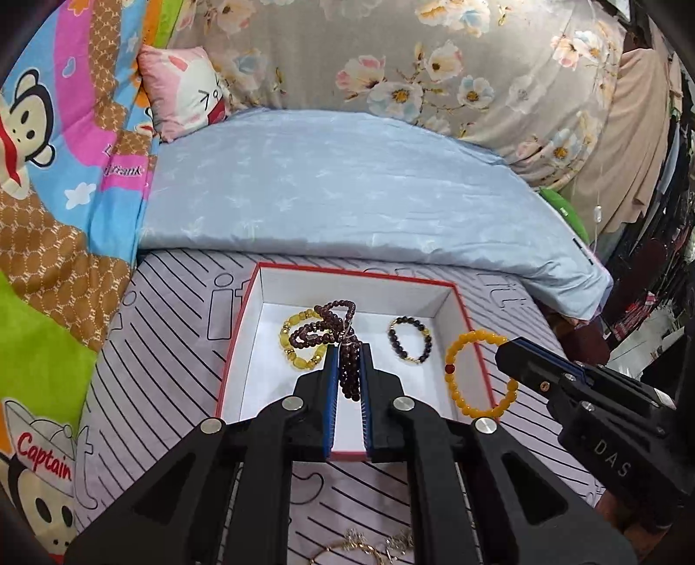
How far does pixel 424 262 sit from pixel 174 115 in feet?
2.602

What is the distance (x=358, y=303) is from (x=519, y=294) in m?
0.321

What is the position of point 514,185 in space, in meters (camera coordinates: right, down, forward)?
(0.678, -0.394, 0.877)

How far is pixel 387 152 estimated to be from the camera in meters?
0.720

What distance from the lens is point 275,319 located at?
0.298m

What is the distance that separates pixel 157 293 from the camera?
288 millimetres

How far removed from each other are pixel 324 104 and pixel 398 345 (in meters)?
0.989

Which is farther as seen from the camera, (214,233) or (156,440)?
(214,233)

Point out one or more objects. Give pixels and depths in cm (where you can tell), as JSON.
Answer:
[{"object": "dark red bead strand", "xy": [335, 324]}, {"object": "red box", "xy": [464, 313], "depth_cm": 27.0}, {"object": "amber bracelet", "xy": [476, 374]}, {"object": "yellow bracelet", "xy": [300, 363]}, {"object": "dark bracelet", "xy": [411, 339]}]

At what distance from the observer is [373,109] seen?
919 millimetres

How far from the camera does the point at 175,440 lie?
178mm

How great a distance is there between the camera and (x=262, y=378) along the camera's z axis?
246mm

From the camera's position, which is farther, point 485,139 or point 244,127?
point 485,139

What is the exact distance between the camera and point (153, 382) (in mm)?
209

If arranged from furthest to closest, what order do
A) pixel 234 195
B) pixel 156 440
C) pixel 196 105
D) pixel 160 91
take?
pixel 196 105 > pixel 160 91 > pixel 234 195 > pixel 156 440

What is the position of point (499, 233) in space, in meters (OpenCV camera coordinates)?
(0.328, -0.107, 0.504)

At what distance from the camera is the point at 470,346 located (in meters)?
0.246

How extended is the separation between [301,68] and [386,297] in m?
0.947
